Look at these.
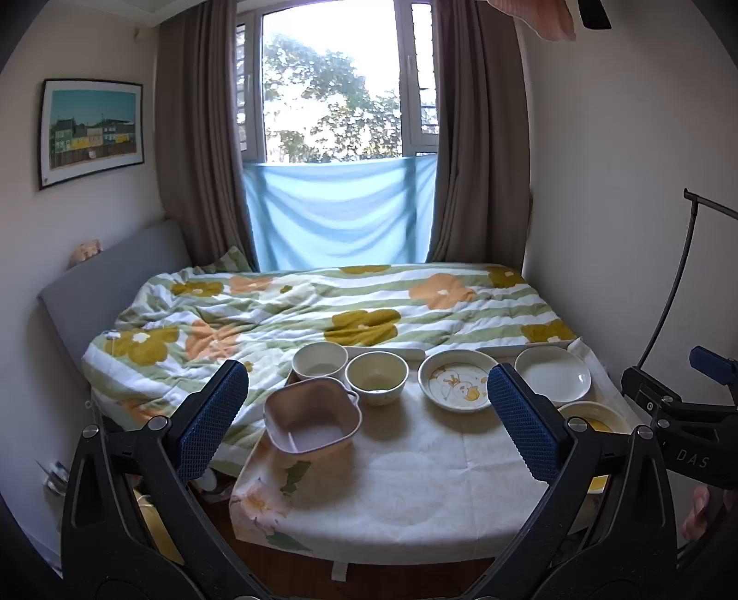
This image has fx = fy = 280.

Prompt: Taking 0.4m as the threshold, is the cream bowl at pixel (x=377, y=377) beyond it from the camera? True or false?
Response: True.

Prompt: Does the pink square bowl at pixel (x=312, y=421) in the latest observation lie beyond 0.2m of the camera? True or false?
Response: True.

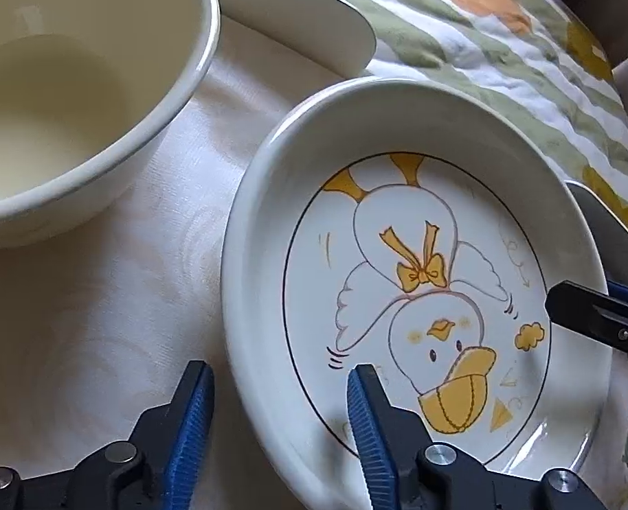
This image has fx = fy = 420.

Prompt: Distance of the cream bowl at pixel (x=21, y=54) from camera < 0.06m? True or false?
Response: False.

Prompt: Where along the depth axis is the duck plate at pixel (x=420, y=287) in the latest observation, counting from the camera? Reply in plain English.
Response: Around 0.150m.

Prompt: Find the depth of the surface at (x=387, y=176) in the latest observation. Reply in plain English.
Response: Roughly 0.157m from the viewpoint.

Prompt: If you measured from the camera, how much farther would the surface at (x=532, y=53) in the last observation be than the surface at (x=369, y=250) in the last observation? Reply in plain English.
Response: The surface at (x=532, y=53) in the last observation is 0.472m farther back.

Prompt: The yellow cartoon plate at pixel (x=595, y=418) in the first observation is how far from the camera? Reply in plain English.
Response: Somewhere near 0.347m.

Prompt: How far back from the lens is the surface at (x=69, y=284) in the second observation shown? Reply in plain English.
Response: I'd say 0.110m.

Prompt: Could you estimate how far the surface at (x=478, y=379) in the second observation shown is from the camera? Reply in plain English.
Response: The camera is 0.149m from the surface at (x=478, y=379) in the second observation shown.

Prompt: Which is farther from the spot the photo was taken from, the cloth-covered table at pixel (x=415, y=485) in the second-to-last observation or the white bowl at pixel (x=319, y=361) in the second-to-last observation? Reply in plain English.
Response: It would be the white bowl.

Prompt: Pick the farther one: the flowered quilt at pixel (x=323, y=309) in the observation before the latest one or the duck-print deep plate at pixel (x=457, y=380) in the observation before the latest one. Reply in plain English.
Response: The flowered quilt sits farther back.

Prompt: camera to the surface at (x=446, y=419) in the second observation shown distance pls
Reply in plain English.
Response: 0.139m or so.

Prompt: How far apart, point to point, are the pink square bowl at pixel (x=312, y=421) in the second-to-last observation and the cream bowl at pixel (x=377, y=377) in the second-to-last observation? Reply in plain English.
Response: About 0.150m, straight-line.

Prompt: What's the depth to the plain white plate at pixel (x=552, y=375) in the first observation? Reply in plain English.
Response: The depth is 0.495m.

